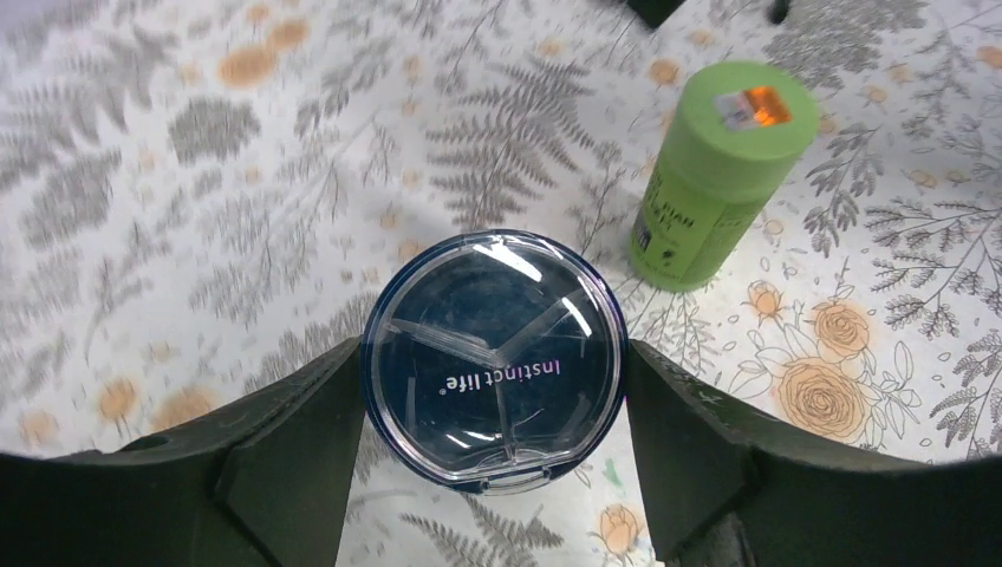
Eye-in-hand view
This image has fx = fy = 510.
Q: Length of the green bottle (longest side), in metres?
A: 0.110
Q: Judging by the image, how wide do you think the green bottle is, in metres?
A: 0.047
